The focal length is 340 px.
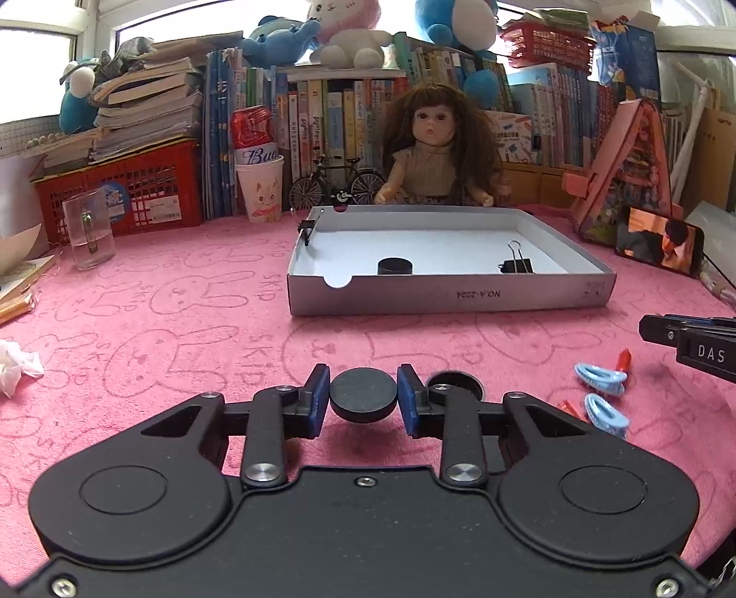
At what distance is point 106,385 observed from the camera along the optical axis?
0.18 metres

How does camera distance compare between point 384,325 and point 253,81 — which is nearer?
point 384,325

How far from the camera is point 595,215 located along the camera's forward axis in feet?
1.46

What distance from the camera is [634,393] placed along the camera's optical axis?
7.04 inches

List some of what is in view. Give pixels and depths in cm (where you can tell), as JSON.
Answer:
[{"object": "shallow grey cardboard box", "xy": [451, 299], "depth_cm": 26.9}, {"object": "black binder clip", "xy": [518, 264], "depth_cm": 33.9}, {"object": "black round disc", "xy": [364, 394], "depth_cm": 14.0}, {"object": "glass", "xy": [89, 230]}, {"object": "black cap", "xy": [394, 266]}]

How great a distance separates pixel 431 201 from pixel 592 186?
0.914 feet

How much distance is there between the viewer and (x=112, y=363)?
206 millimetres

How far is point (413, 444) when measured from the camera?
163mm

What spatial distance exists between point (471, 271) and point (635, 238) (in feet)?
1.02

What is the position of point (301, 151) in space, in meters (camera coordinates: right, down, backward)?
(-0.114, -0.248, -0.572)

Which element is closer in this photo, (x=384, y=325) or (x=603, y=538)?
(x=603, y=538)

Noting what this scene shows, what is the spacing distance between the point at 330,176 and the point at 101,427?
53.1 cm

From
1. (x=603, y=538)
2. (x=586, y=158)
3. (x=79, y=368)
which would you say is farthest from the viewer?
(x=586, y=158)

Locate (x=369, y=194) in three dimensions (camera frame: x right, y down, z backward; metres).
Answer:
(0.005, -0.168, -0.591)

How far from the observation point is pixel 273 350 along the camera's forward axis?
233 millimetres

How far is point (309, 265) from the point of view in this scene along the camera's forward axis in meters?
0.35

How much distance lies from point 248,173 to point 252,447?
1.593ft

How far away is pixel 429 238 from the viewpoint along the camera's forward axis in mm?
438
